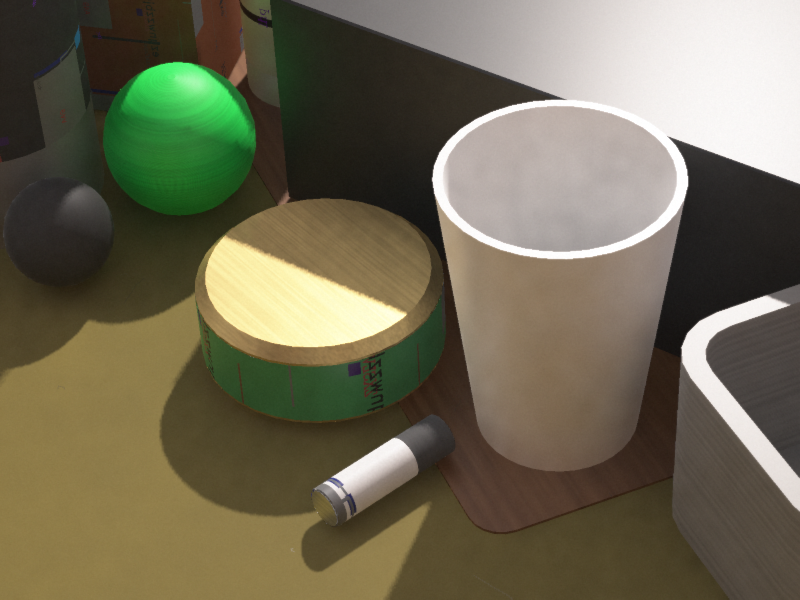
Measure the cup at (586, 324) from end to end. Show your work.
Physical size ≈ 11.9 cm
Edge pixels: (545, 101), (611, 456)
Apparent size = √((611 − 545)² + (456 − 101)²) = 361 px
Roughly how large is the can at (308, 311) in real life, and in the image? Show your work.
Physical size ≈ 8.3 cm
Edge pixels: (198, 317), (444, 304)
Apparent size = √((444 − 198)² + (317 − 304)²) = 246 px
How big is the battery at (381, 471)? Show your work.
Physical size ≈ 5.2 cm
Edge pixels: (317, 512), (449, 429)
Apparent size = √((449 − 317)² + (512 − 429)²) = 156 px
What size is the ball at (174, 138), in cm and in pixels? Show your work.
Physical size ≈ 5.6 cm
Edge pixels: (103, 138), (255, 138)
Apparent size = 255 − 103 = 152 px
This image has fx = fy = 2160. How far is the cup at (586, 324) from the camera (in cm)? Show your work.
Distance from the camera = focal length × physical size / apparent size = 2160 × 11.9 / 361 = 71.2 cm
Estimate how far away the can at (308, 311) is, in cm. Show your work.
Distance from the camera = focal length × physical size / apparent size = 2160 × 8.3 / 246 = 72.9 cm
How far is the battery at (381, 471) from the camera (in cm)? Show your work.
Distance from the camera = focal length × physical size / apparent size = 2160 × 5.2 / 156 = 72.0 cm
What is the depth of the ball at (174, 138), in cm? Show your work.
Distance from the camera = focal length × physical size / apparent size = 2160 × 5.6 / 152 = 79.6 cm
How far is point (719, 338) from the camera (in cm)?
65.8
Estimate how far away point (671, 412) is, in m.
0.73
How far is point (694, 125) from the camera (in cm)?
69.3
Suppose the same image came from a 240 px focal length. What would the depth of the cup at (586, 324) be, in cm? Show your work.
Distance from the camera = focal length × physical size / apparent size = 240 × 11.9 / 361 = 7.9 cm
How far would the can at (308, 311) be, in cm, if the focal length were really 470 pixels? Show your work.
Distance from the camera = focal length × physical size / apparent size = 470 × 8.3 / 246 = 15.9 cm
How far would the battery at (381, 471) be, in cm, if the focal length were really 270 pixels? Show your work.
Distance from the camera = focal length × physical size / apparent size = 270 × 5.2 / 156 = 9.0 cm
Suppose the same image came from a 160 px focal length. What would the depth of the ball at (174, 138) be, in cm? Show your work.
Distance from the camera = focal length × physical size / apparent size = 160 × 5.6 / 152 = 5.9 cm
